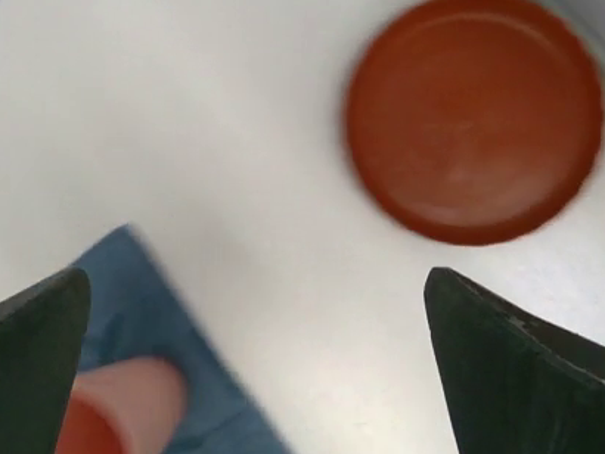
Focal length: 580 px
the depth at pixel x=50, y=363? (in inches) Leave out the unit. 4.7
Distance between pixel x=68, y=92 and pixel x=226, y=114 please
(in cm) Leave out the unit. 13.3
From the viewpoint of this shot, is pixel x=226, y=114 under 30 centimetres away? No
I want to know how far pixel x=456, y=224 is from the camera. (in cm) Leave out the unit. 41.0
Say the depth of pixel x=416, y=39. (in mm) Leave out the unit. 414
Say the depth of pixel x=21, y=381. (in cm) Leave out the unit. 10.6
